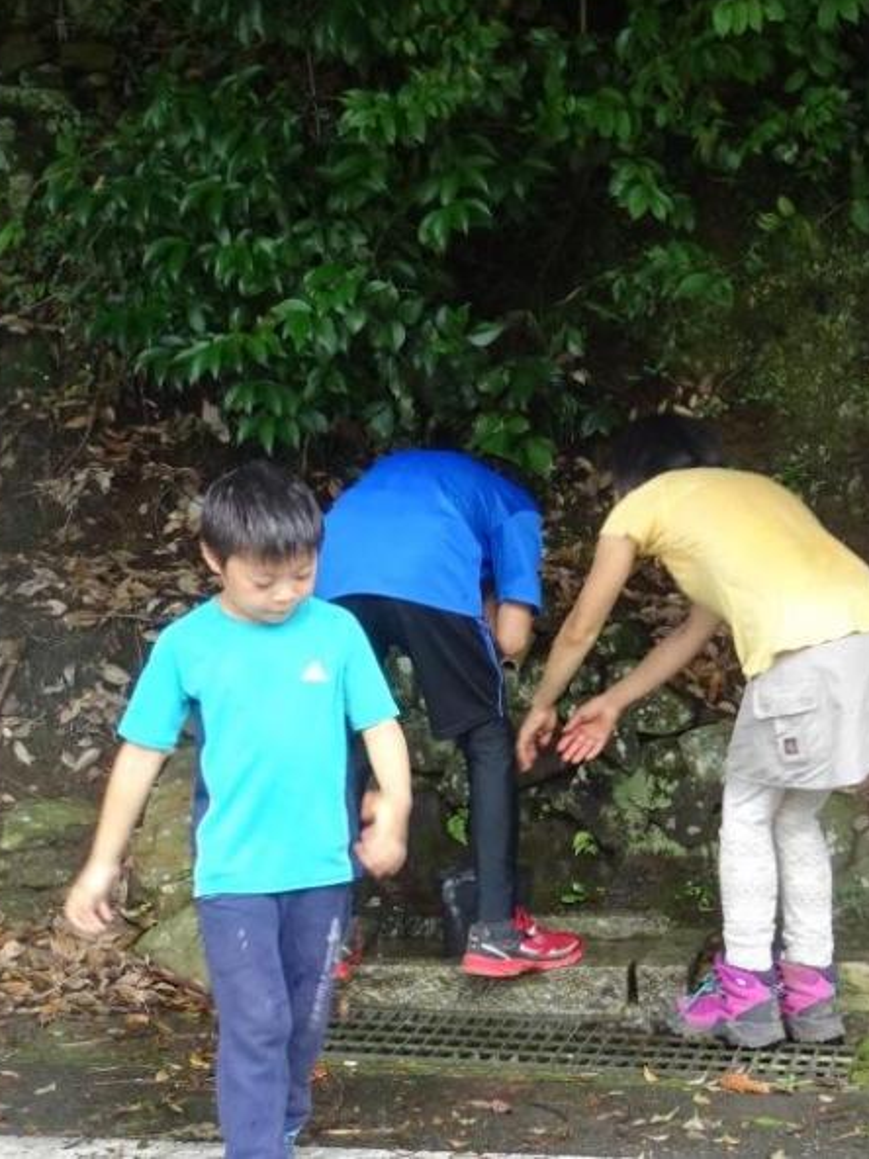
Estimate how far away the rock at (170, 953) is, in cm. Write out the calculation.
Endpoints: (189, 903), (190, 988)
Physical size ≈ 26.4 cm
Size in pixels = √((190 − 189)² + (988 − 903)²) = 85 px
Focal length ≈ 1780 px
Depth = focal length × physical size / size in pixels = 1780 × 26.4 / 85 = 552.8 cm
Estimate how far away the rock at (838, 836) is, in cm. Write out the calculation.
Endpoints: (836, 793), (847, 868)
Physical size ≈ 25.3 cm
Size in pixels = √((847 − 836)² + (868 − 793)²) = 76 px
Depth = focal length × physical size / size in pixels = 1780 × 25.3 / 76 = 592.6 cm
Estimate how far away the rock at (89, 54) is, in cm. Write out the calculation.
Endpoints: (61, 51), (118, 61)
Physical size ≈ 26.0 cm
Size in pixels = √((118 − 61)² + (61 − 51)²) = 58 px
Depth = focal length × physical size / size in pixels = 1780 × 26.0 / 58 = 797.9 cm
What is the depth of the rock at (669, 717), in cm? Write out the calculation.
Endpoints: (637, 738), (701, 700)
Physical size ≈ 26.7 cm
Size in pixels = √((701 − 637)² + (738 − 700)²) = 74 px
Depth = focal length × physical size / size in pixels = 1780 × 26.7 / 74 = 642.2 cm
